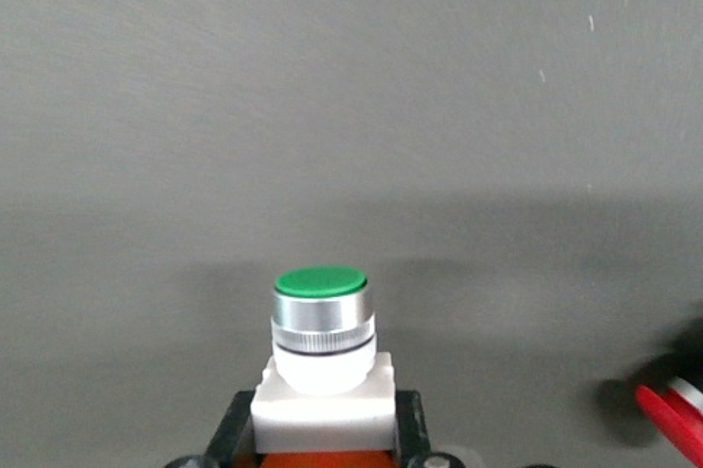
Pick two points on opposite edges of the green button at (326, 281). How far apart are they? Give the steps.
Actual size ~ 2.4 cm
Endpoints: (276, 281), (365, 281)
Apparent size = 365 - 276 = 89 px
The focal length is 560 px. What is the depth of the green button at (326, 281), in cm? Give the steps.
Depth = focal length * actual size / apparent size = 560 * 2.4 / 89 = 15.1 cm
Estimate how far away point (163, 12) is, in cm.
19.8
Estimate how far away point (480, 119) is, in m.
0.207
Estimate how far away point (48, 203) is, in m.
0.211
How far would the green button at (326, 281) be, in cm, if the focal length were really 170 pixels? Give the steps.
Depth = focal length * actual size / apparent size = 170 * 2.4 / 89 = 4.6 cm
